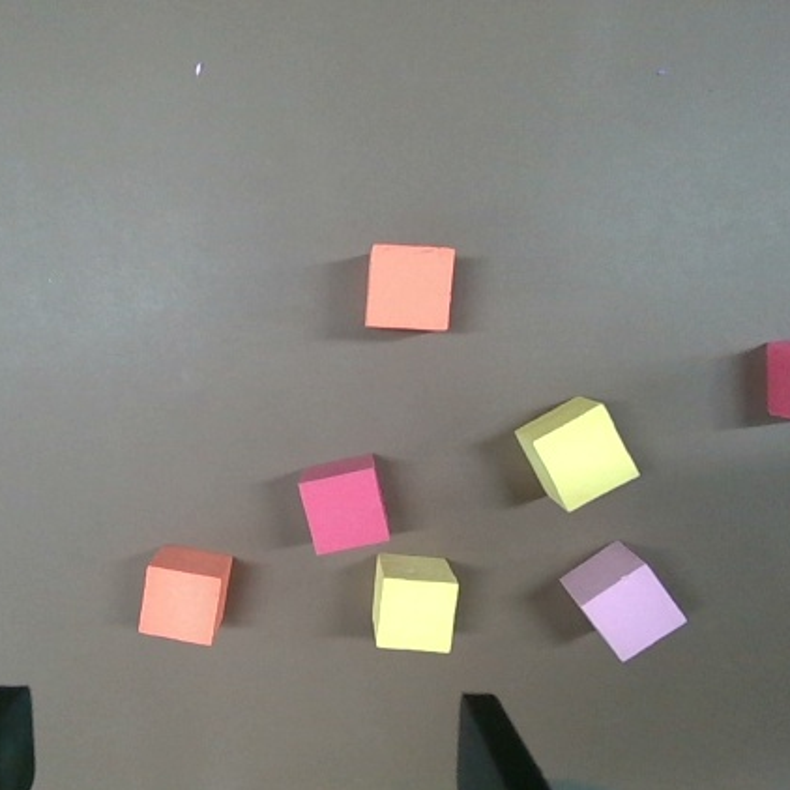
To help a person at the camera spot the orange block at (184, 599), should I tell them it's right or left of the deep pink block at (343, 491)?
left

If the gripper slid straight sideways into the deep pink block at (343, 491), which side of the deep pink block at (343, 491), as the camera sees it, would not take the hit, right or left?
right

